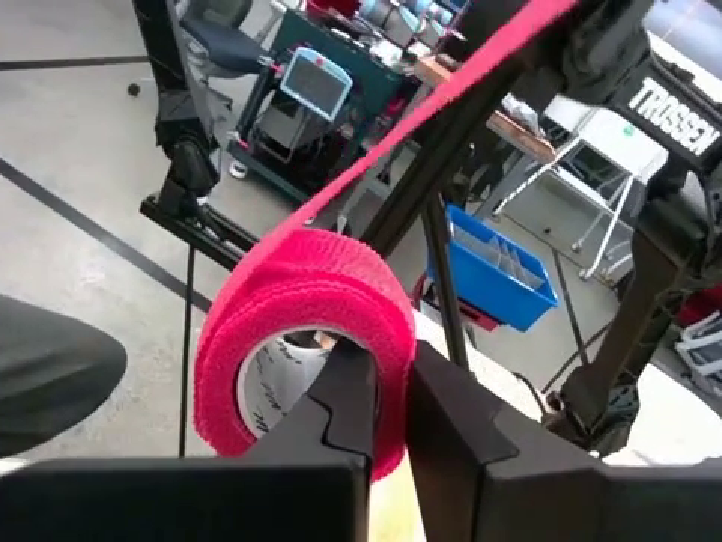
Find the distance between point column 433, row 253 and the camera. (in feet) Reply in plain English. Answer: Maybe 1.8 ft.
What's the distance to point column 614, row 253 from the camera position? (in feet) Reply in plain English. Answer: 15.3 ft, roughly.
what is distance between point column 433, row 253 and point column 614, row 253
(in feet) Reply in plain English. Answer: Estimated: 15.5 ft.
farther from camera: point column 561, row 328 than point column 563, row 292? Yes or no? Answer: No.
